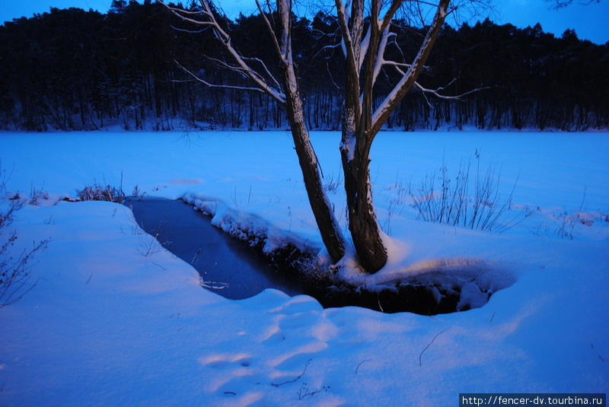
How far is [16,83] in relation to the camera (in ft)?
124

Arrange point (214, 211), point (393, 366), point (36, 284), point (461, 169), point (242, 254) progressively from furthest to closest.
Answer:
1. point (461, 169)
2. point (214, 211)
3. point (242, 254)
4. point (36, 284)
5. point (393, 366)

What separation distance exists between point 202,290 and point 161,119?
136 ft

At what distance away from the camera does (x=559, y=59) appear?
39312 millimetres

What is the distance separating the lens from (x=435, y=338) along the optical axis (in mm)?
2416

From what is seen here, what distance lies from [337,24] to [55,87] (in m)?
47.5

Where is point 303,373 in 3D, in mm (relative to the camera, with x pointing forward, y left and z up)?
(2119, 8, -1144)

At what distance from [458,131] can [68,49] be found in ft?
156

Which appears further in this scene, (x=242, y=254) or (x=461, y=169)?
(x=461, y=169)

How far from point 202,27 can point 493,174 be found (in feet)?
31.0

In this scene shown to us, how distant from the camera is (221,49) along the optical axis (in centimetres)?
459

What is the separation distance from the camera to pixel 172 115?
4378 cm

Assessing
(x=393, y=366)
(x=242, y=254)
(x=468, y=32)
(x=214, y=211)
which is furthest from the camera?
(x=214, y=211)

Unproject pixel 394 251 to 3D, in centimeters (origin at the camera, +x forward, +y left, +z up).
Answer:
(417, -120, -64)

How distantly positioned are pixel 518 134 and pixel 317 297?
34.7 metres

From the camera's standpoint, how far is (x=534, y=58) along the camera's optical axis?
4191cm

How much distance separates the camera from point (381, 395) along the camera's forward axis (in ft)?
6.32

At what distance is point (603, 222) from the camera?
5.76m

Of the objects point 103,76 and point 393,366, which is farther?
point 103,76

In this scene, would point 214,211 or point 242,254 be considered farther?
point 214,211

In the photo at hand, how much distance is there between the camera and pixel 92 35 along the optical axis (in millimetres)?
3648

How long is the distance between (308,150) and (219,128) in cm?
3993

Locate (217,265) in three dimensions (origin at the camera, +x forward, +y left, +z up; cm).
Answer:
(522, 145, -102)
